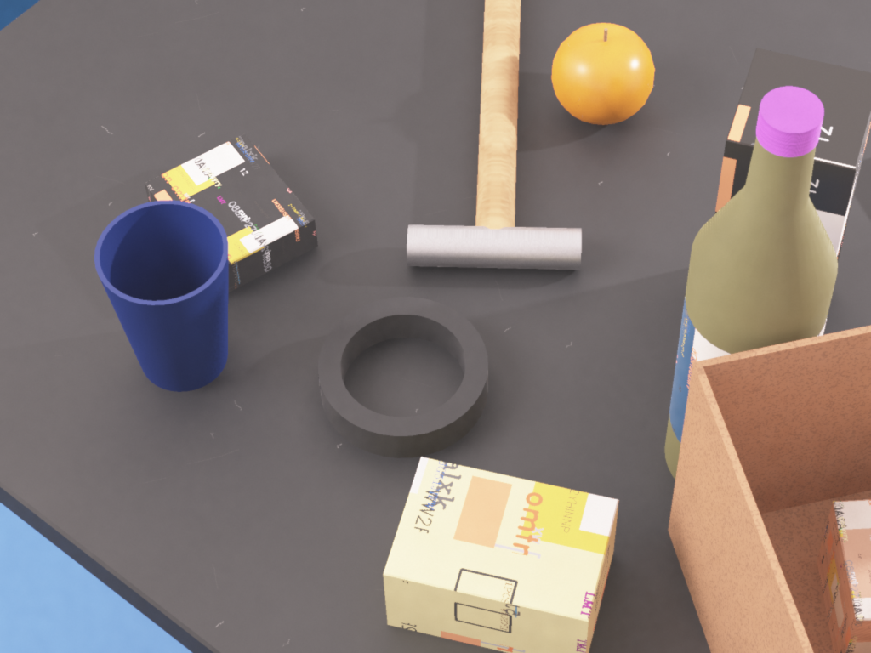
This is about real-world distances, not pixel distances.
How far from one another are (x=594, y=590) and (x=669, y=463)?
5.32 inches

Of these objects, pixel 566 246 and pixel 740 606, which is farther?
pixel 566 246

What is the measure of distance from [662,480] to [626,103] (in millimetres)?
272

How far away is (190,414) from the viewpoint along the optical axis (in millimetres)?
1184

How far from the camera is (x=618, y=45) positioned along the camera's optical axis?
4.182 ft

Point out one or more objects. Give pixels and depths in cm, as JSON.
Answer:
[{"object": "hammer", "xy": [497, 175], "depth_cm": 125.9}]

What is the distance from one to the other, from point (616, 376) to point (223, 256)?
25.5cm

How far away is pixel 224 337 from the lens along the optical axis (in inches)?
46.48

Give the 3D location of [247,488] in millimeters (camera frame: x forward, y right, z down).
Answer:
(1152, -111, 96)

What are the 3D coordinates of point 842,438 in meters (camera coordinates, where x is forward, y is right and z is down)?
(1.082, 0.227, 0.062)

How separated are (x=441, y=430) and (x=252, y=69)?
34.4 centimetres

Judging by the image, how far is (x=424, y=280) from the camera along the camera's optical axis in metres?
1.242

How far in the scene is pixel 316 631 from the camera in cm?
109.5

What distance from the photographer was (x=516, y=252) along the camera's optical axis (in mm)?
1226

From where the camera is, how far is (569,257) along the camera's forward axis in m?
1.225

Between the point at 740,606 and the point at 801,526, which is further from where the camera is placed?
the point at 801,526

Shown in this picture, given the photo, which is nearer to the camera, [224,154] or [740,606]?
[740,606]

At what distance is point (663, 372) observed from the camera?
1195 millimetres
